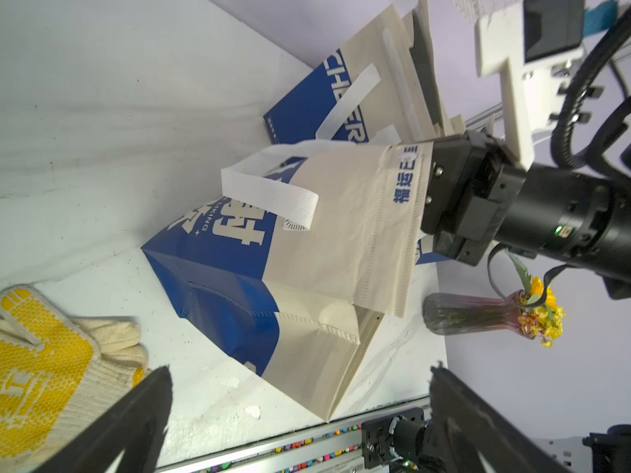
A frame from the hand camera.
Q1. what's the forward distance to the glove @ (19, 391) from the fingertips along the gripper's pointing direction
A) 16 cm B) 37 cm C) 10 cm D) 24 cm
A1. C)

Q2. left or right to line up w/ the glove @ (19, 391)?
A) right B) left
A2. B)

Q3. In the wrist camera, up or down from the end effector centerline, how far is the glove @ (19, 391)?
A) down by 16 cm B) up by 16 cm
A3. A)

